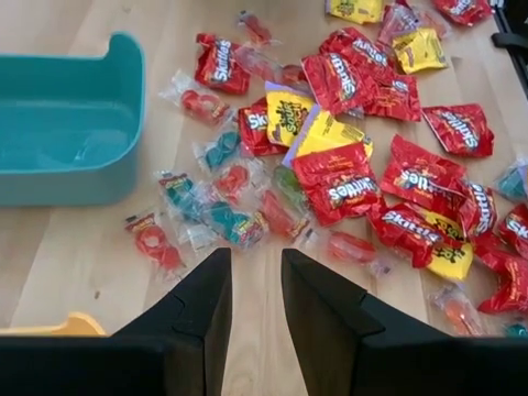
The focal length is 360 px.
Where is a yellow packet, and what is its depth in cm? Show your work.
Position in the image: (417, 45)
Endpoints: (412, 33), (424, 68)
Apparent size = sqrt((424 - 412)**2 + (68 - 33)**2) = 37 px
True size ~ 4.8 cm
Depth = focal length * true size / apparent size = 360 * 4.8 / 37 = 46.7 cm
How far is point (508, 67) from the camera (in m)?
0.478
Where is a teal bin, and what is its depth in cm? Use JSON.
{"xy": [9, 130], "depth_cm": 33.6}
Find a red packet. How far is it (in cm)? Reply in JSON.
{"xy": [221, 75], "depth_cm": 39.3}
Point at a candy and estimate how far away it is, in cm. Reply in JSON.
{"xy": [463, 132], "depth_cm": 38.9}
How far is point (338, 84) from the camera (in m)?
0.376
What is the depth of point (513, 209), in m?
0.358
